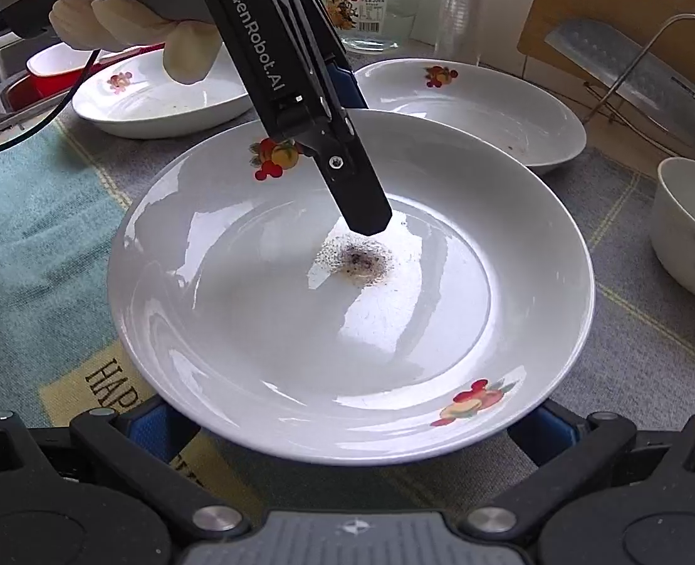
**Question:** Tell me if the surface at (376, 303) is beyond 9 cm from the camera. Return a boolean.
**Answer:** True

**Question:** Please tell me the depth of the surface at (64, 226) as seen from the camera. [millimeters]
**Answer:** Around 251 mm

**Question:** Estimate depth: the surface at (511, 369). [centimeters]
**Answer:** Around 13.4 cm

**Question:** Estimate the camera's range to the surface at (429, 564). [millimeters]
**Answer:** Around 48 mm

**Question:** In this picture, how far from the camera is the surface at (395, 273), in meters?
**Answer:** Around 0.177 m

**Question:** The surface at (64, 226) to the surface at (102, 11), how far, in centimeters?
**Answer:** Around 14.8 cm

